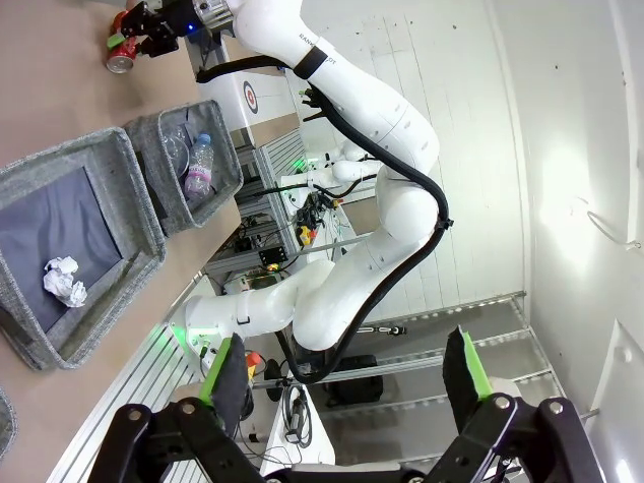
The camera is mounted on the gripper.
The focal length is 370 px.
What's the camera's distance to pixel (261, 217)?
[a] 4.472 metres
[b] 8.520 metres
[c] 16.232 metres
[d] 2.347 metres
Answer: [d]
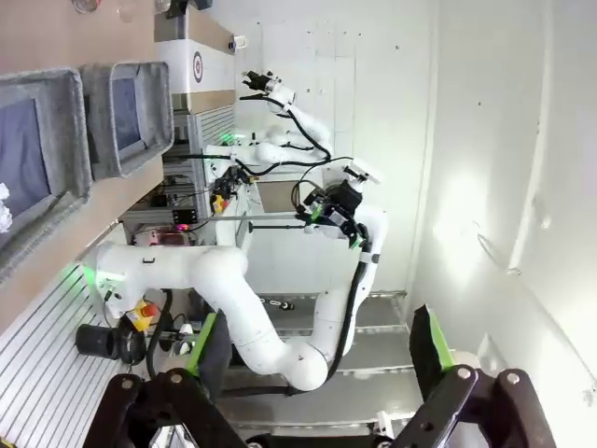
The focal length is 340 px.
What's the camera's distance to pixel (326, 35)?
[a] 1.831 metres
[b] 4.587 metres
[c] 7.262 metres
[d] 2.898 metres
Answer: [d]
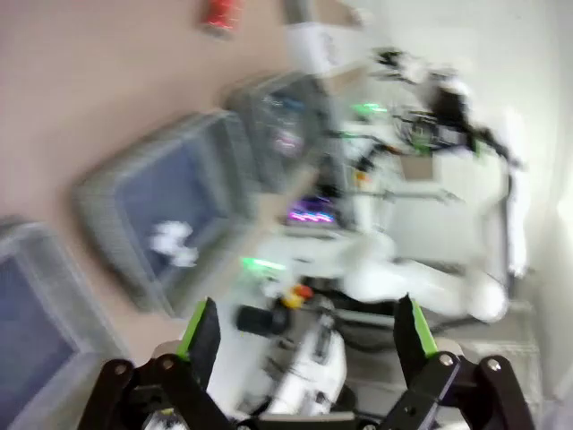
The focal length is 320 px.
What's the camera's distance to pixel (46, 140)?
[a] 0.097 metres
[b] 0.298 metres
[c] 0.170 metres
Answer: [b]
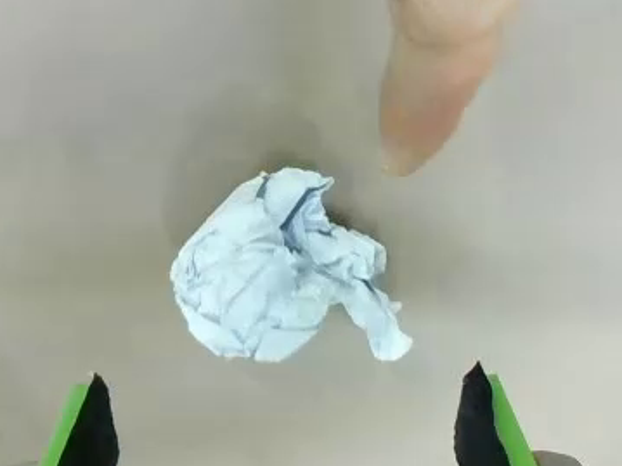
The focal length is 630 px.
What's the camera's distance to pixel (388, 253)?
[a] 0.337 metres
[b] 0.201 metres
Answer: [b]
